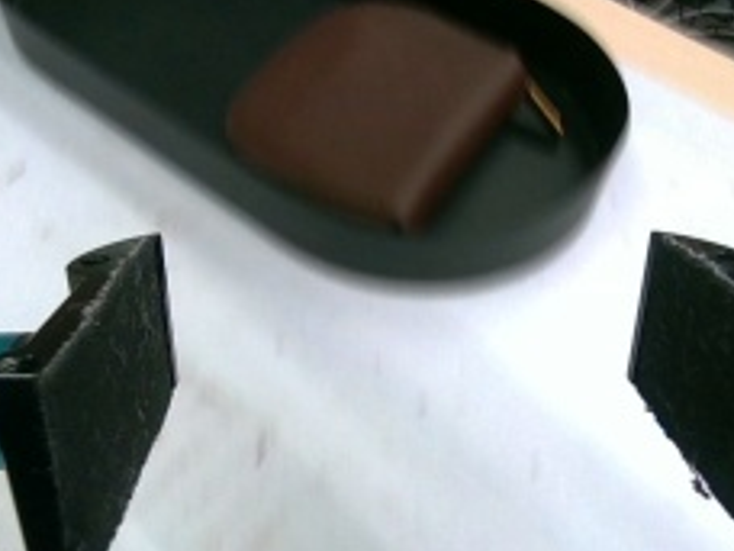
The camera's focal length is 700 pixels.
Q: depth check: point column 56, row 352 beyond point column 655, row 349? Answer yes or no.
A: No.
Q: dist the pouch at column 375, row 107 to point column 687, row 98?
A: Roughly 153 millimetres.
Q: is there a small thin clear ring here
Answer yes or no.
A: No.
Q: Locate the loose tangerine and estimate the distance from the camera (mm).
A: The camera can't see the loose tangerine from here.
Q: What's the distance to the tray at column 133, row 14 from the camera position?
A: Roughly 328 millimetres.
